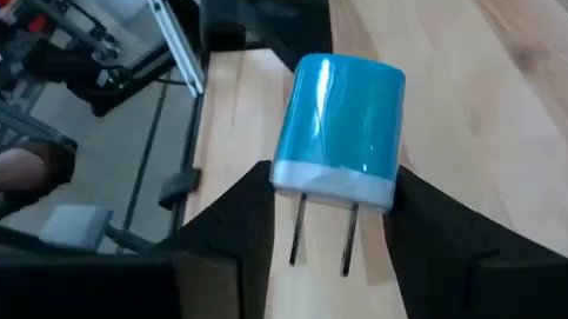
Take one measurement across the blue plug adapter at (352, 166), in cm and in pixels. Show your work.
Actual size ≈ 2.8 cm
Edges: (275, 151), (395, 175)
Size in the image = √((395 − 275)² + (175 − 151)²) = 122 px
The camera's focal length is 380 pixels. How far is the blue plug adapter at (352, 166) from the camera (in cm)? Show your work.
Depth = focal length × actual size / size in the image = 380 × 2.8 / 122 = 8.7 cm
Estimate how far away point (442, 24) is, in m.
0.319
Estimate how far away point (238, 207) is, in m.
0.076
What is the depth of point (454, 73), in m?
0.284
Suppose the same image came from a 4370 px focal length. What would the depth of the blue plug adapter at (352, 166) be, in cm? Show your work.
Depth = focal length × actual size / size in the image = 4370 × 2.8 / 122 = 100.3 cm
